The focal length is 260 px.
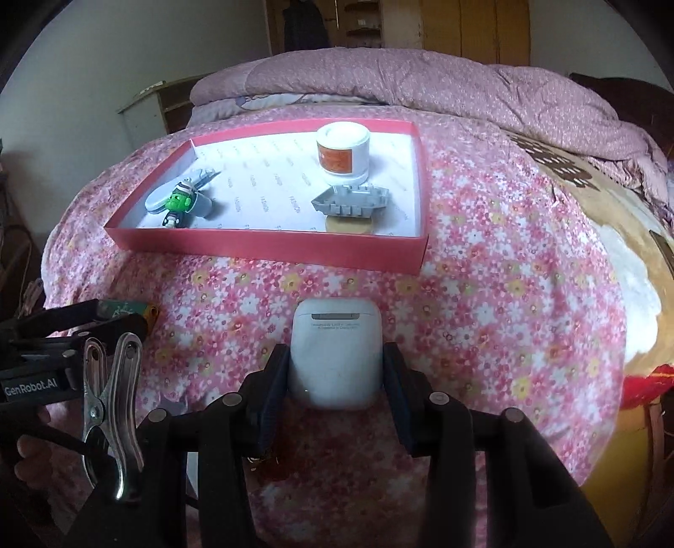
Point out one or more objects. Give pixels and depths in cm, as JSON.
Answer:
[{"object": "tan disc", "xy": [350, 225], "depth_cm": 16.3}, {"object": "white earbud case", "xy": [337, 350], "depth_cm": 10.9}, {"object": "orange label", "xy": [343, 154], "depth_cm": 17.1}, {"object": "grey toy ship", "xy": [352, 200], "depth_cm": 17.0}, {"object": "folded pink quilt", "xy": [421, 80], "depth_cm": 52.5}, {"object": "red box", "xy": [269, 246], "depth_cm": 15.2}]

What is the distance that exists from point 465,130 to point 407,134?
230 mm

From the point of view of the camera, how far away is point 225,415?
2.63 inches

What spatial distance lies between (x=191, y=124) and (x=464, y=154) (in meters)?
1.005

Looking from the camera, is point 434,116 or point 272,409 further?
point 434,116

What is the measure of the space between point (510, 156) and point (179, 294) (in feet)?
1.261

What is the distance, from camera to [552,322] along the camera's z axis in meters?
0.113

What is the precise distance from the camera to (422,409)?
0.072m

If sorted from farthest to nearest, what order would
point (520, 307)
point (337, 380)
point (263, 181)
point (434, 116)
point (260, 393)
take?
point (434, 116) → point (263, 181) → point (520, 307) → point (337, 380) → point (260, 393)

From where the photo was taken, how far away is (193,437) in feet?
0.200

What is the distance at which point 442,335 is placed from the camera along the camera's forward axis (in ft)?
0.414

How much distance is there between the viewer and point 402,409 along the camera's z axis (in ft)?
0.256

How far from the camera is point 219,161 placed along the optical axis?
10.44 inches

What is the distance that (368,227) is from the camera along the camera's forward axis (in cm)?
15.9

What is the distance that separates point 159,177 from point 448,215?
30.6 centimetres

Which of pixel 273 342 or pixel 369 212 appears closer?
pixel 273 342

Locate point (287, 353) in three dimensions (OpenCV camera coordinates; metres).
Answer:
(-0.023, 0.031, 0.112)

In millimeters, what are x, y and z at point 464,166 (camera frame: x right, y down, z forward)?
(117, -107, 200)
